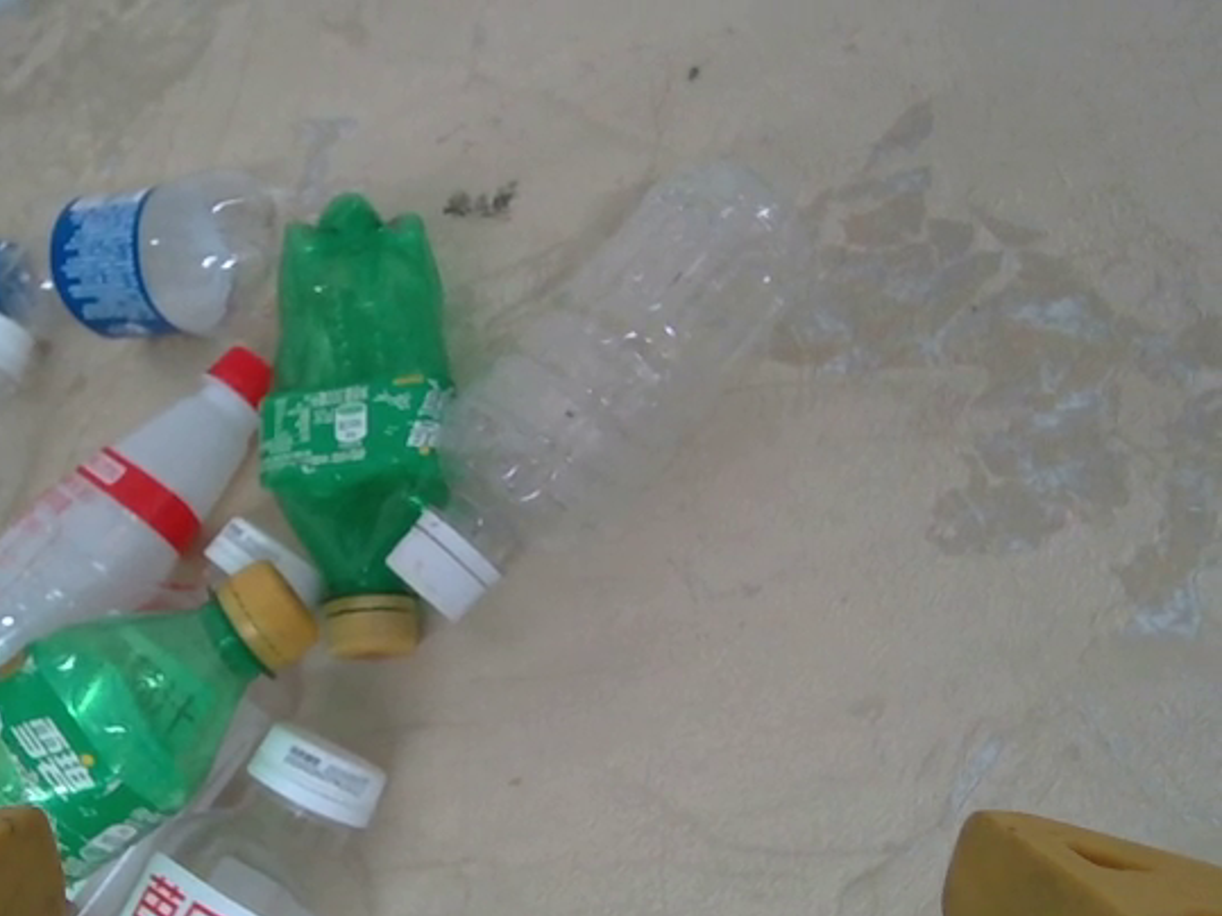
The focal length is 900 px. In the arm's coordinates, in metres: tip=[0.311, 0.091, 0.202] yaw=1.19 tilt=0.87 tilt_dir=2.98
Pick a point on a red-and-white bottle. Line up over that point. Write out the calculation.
Red-and-white bottle: pixel (100, 543)
Going straight down, the gripper lands at: (669, 874)
Gap right in the picture ≈ -0.180 m
Gap up in the picture ≈ 0.105 m
Picture right, in the arm's axes = (cos(yaw), sin(yaw)) = (cos(1.19), sin(1.19)) = (0.372, 0.928)
Picture up, in the arm's axes = (-sin(yaw), cos(yaw)) = (-0.928, 0.372)
Move = gap right * picture right + gap up * picture up = -0.180 * (0.372, 0.928) + 0.105 * (-0.928, 0.372) = (-0.164, -0.128) m
Goal = tip + move = (0.311, 0.091) + (-0.164, -0.128) = (0.147, -0.037) m
Distance to move = sqrt((-0.164)^2 + (-0.128)^2) = 0.208 m
Already lined up (within 0.02 m)? 0.208 >= 0.02, so no
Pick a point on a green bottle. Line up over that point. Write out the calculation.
Green bottle: pixel (352, 411)
Going straight down, the gripper lands at: (669, 874)
Gap right in the picture ≈ -0.092 m
Gap up in the picture ≈ 0.145 m
Picture right, in the arm's axes = (cos(yaw), sin(yaw)) = (cos(1.19), sin(1.19)) = (0.372, 0.928)
Picture up, in the arm's axes = (-sin(yaw), cos(yaw)) = (-0.928, 0.372)
Move = gap right * picture right + gap up * picture up = -0.092 * (0.372, 0.928) + 0.145 * (-0.928, 0.372) = (-0.169, -0.031) m
Goal = tip + move = (0.311, 0.091) + (-0.169, -0.031) = (0.142, 0.060) m
Distance to move = sqrt((-0.169)^2 + (-0.031)^2) = 0.172 m
Already lined up (within 0.02 m)? 0.172 >= 0.02, so no
